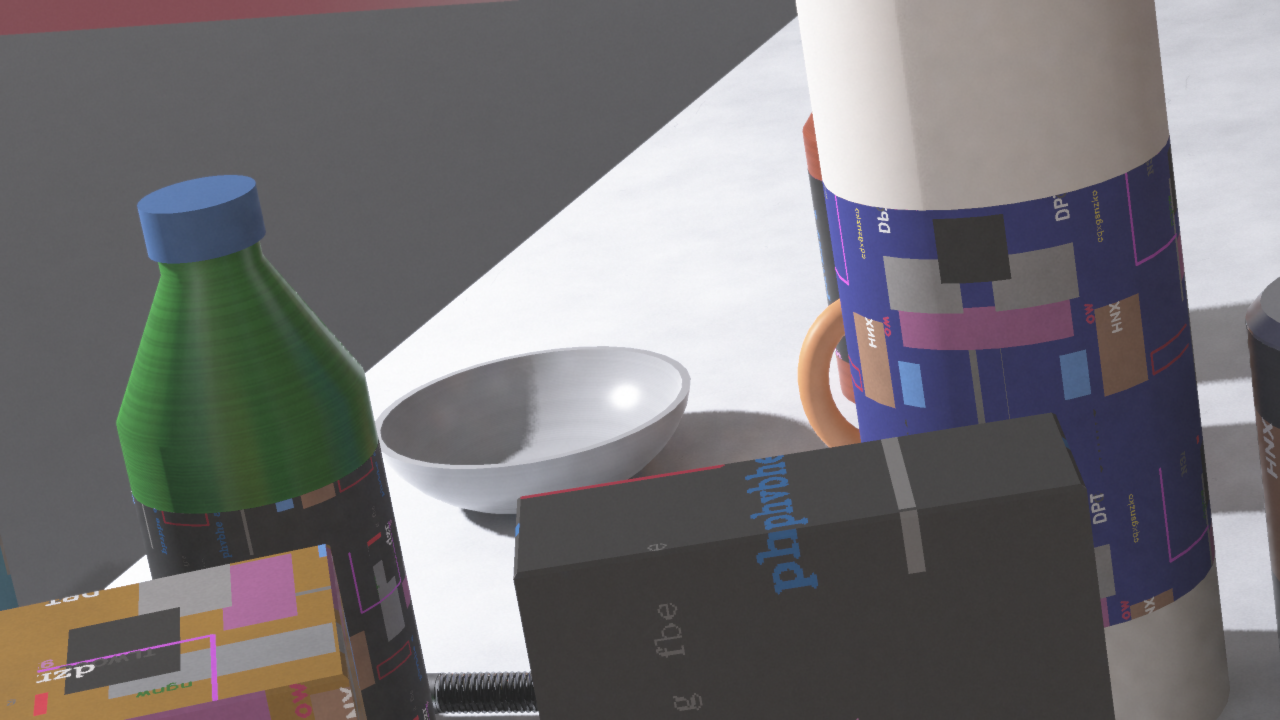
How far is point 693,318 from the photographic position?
3.919 feet

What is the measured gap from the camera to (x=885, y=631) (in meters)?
0.526

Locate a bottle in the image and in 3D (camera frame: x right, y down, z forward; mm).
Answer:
[261,431], at (-93, 18, 770)

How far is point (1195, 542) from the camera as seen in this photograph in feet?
2.632

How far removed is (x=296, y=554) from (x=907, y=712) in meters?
0.123

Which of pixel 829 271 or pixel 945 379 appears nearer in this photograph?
pixel 945 379

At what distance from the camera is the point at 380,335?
412.7cm

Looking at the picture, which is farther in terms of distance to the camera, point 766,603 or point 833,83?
point 833,83

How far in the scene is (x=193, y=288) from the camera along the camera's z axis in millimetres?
776

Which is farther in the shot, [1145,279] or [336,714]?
[1145,279]

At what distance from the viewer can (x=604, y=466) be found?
1006mm

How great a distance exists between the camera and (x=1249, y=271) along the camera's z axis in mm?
1143

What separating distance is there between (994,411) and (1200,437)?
0.067m

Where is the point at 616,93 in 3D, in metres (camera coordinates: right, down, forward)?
(-0.038, -0.436, 5.119)

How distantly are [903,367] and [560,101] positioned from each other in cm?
437.5

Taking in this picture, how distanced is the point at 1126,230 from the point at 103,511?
301.2cm

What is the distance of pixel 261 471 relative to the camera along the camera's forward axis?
773 millimetres

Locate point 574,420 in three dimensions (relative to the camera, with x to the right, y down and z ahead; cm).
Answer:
(-2.3, 2.1, 108.6)
